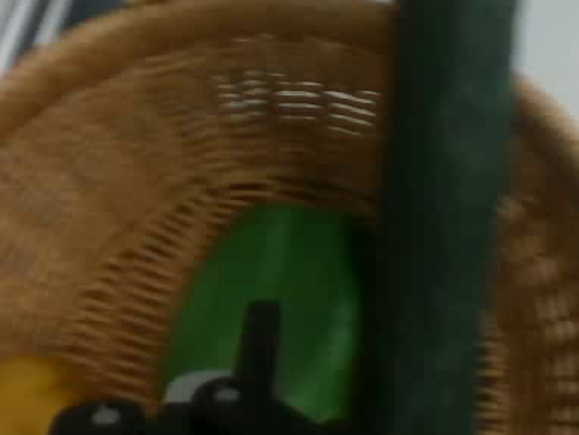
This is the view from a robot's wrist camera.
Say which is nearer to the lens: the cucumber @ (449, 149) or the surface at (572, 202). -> cucumber @ (449, 149)
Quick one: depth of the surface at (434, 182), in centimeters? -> 25.1
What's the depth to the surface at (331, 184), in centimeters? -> 35.4
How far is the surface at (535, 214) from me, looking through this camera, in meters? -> 0.314
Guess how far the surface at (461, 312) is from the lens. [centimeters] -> 25.6
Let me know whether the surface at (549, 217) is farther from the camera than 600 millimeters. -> no
